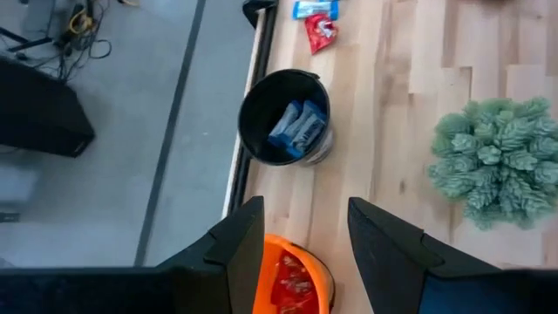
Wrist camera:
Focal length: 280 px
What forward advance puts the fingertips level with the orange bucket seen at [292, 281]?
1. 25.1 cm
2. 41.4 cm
1.
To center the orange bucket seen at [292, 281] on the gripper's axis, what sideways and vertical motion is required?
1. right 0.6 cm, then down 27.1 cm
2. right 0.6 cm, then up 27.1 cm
1.
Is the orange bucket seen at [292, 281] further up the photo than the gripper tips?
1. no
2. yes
1.
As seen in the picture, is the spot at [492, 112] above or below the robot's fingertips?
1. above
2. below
1.
